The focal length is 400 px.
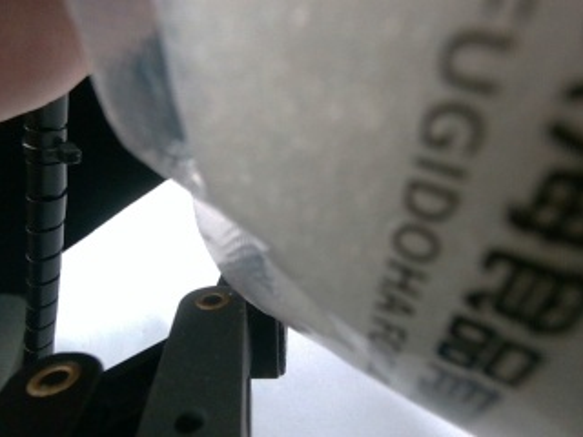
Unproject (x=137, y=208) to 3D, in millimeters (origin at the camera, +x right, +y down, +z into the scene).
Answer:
(-145, -9, 381)

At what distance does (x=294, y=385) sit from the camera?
0.714 ft

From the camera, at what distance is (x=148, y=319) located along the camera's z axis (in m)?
0.285

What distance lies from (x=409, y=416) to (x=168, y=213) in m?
0.259

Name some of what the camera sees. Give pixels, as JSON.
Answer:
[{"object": "pouch", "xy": [434, 182]}]

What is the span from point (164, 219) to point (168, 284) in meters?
0.076

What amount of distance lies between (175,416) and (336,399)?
163mm

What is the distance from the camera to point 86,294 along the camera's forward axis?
12.80 inches

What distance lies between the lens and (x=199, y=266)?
0.992 ft

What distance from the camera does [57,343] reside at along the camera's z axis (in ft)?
0.982

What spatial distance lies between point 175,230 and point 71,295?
0.098m

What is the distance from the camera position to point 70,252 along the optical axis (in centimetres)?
36.9

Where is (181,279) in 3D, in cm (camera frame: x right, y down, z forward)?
(-8.2, 4.6, 30.1)

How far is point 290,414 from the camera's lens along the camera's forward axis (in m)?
0.208

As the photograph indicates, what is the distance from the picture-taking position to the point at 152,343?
0.270 meters
